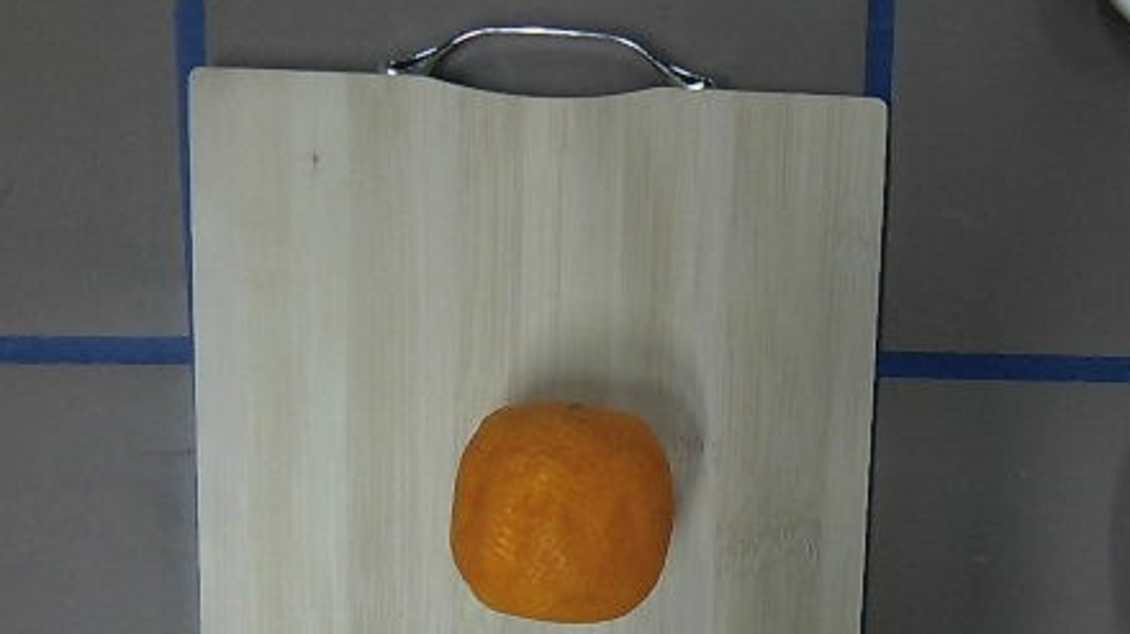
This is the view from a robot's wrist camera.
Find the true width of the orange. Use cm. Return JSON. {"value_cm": 6.9}
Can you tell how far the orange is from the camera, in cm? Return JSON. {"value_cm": 37.0}
